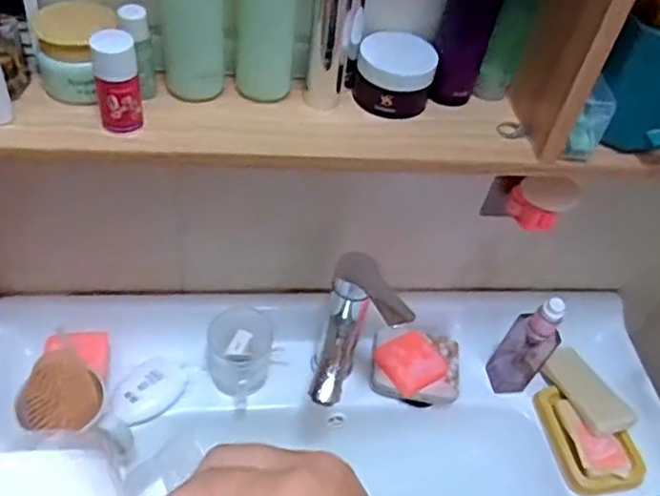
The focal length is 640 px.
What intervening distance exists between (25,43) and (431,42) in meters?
0.321

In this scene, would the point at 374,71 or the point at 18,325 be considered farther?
the point at 18,325

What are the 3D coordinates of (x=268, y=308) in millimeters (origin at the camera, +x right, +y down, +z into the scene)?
(-78, 77, 812)

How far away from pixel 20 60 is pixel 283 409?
1.562 feet

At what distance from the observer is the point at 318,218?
789 mm

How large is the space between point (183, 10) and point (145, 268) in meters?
0.394

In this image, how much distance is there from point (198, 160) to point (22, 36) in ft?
0.543

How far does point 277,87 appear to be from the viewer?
1.734 ft

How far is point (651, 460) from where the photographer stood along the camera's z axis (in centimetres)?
73.6

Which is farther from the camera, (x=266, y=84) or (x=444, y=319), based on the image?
(x=444, y=319)

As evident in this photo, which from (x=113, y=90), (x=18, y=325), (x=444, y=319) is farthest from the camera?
(x=444, y=319)

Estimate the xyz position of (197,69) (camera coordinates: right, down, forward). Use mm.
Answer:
(-104, -141, 507)

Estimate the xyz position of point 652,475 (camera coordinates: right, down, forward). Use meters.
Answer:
(0.367, 0.259, 0.730)

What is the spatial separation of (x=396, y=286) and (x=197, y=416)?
0.300 m

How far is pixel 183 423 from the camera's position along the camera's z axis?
0.731 m

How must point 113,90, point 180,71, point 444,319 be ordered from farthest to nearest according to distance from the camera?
1. point 444,319
2. point 180,71
3. point 113,90

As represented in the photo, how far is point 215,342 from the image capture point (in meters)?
0.722

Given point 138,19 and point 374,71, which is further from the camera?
point 374,71

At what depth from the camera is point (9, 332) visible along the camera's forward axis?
74.3 centimetres

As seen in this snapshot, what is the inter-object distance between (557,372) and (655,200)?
0.258 metres

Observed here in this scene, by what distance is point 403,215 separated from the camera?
2.548ft

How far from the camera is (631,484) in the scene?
724 millimetres

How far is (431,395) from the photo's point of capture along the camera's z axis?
30.54 inches
